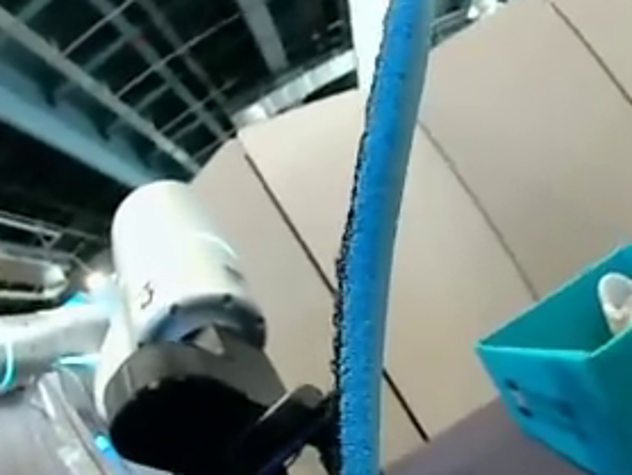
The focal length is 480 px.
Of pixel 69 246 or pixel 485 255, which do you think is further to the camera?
pixel 69 246

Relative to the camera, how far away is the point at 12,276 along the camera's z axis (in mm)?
6036

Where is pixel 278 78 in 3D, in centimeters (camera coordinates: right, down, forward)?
(-54.5, -223.2, 641.0)

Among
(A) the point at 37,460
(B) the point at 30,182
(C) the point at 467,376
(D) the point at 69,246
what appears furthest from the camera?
(D) the point at 69,246

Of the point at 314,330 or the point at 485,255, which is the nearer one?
the point at 314,330

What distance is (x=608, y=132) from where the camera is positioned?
163.9cm

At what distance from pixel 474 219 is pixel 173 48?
4.664 metres

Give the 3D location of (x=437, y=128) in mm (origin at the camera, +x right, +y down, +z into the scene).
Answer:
(490, -474, 1941)

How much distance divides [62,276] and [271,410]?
754.5 cm

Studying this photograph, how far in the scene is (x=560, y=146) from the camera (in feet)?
5.657

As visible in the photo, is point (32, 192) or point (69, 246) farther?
point (69, 246)

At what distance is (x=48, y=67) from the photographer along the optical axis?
4.344 meters

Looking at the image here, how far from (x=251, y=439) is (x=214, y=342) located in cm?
5.8

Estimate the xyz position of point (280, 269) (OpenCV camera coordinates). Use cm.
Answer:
(-12.6, 11.2, 171.7)

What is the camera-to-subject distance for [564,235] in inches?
67.88

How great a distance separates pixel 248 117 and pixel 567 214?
543.7 cm

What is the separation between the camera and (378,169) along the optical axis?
7.9 cm

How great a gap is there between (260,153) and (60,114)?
4.390m

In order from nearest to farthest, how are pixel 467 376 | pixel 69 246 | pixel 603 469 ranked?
pixel 603 469
pixel 467 376
pixel 69 246

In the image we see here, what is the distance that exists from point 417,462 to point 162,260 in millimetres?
611

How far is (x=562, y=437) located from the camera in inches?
16.14

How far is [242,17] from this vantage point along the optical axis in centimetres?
527.5

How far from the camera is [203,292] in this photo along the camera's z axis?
298 mm
